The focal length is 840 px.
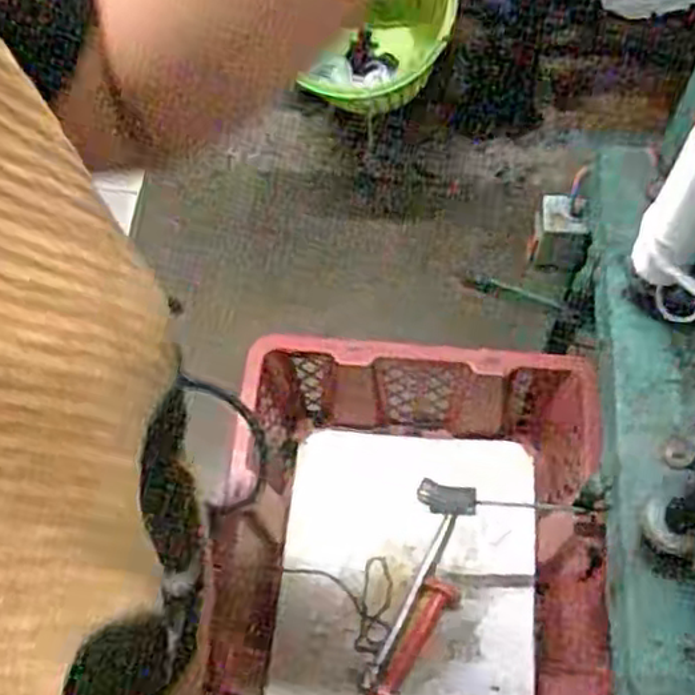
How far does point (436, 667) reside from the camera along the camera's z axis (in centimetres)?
85.0

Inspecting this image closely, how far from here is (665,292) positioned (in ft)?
2.010

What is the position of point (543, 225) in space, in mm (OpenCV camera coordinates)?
(188, -116, 796)

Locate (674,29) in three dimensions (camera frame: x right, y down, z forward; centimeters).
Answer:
(21.3, -20.7, 53.8)

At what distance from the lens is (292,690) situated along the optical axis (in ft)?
2.790

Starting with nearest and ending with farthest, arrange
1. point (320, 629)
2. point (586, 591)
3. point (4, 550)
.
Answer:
point (4, 550) → point (586, 591) → point (320, 629)

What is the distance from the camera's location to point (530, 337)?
0.835m

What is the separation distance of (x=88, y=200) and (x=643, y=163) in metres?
0.600

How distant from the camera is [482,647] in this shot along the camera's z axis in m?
0.855

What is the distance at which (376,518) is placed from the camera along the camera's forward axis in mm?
926

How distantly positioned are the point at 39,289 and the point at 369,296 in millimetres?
604

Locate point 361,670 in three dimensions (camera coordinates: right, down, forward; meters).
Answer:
(0.014, 0.324, 0.852)

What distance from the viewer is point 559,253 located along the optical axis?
804 mm

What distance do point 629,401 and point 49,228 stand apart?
0.495m

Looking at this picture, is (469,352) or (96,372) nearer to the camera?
(96,372)

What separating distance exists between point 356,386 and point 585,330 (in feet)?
0.812

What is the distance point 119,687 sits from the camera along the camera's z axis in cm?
27.6

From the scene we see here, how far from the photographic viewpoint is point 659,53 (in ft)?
1.862

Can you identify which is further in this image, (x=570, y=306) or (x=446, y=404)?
(x=446, y=404)

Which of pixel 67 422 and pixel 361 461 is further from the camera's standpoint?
pixel 361 461

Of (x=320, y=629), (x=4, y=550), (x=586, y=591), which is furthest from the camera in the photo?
(x=320, y=629)

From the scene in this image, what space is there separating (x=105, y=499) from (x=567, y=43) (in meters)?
0.467
